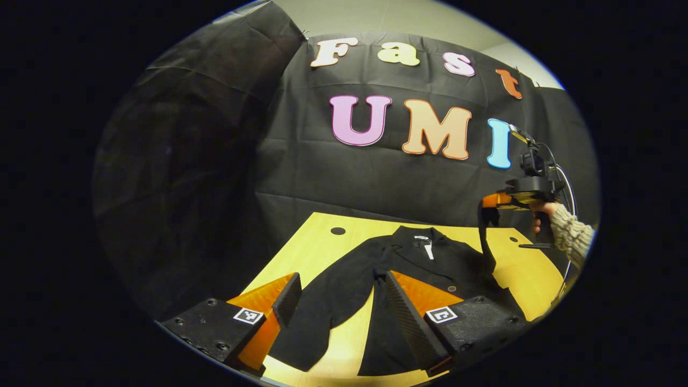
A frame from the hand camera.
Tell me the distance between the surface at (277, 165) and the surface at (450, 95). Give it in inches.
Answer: About 39.2 inches
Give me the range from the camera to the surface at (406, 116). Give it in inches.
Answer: About 26.7 inches
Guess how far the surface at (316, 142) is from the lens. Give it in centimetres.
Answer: About 81.8 centimetres
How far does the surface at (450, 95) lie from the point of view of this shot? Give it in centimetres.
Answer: About 56.2 centimetres
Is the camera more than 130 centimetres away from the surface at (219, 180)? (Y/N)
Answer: N
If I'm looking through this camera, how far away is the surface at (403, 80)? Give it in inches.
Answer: About 24.6 inches
